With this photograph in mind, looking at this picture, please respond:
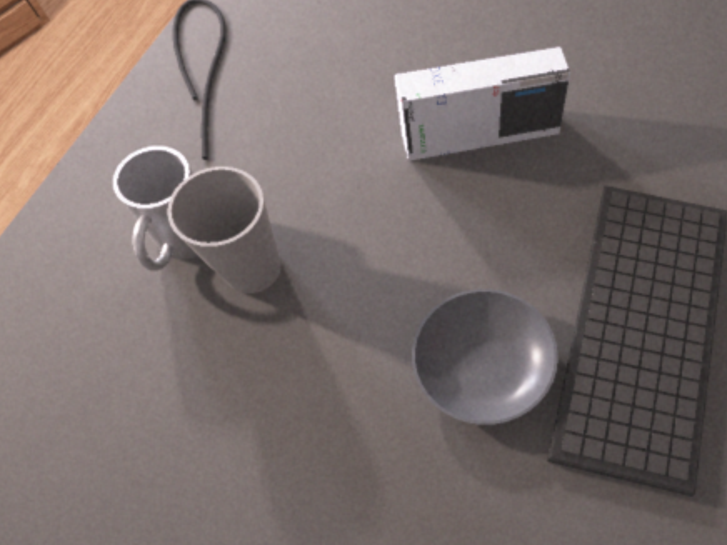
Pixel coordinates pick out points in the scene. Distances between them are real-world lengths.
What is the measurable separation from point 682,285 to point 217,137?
524 millimetres

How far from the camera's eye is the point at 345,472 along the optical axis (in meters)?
0.616

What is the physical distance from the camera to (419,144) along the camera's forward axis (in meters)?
0.749

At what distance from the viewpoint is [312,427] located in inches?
25.23

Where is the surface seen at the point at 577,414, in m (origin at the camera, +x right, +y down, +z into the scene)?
(0.192, 0.127, 0.596)

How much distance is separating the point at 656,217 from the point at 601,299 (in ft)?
0.370

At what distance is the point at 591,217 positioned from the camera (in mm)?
708

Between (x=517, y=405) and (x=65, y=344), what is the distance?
0.437m

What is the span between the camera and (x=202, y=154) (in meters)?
0.802

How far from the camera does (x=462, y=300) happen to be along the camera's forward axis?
65.8 cm

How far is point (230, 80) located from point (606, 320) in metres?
0.511

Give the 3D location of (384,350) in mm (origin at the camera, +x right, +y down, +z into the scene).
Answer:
(21, 76, 668)

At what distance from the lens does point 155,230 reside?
70.2cm

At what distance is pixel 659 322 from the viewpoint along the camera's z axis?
24.56 inches

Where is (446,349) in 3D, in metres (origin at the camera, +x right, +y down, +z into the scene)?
(0.079, 0.073, 0.654)

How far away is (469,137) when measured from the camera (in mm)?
750
